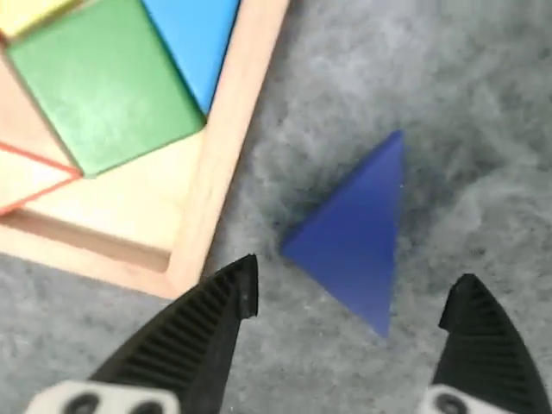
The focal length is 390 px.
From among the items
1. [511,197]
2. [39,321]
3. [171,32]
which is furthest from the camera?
[39,321]

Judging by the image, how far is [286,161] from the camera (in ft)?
0.38

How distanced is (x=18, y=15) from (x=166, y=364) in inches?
3.48

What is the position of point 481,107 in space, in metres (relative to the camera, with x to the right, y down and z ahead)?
(0.058, -0.026, 0.108)

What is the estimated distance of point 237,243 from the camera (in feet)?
0.42

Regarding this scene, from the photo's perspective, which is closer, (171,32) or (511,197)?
(171,32)

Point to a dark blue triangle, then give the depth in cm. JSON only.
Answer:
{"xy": [354, 236], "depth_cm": 11.7}

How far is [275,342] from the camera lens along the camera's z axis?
0.14 meters

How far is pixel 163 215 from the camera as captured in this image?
0.395ft

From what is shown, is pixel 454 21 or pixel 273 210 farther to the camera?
pixel 273 210

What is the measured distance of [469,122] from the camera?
110 millimetres

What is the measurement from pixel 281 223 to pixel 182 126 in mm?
44

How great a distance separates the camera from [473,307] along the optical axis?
9.8 cm

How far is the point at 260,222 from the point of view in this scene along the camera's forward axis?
0.408 ft

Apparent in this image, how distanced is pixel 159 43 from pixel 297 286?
0.09 metres

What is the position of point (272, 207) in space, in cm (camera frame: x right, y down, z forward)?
(0.0, 0.2, 12.2)

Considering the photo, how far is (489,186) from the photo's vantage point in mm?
117
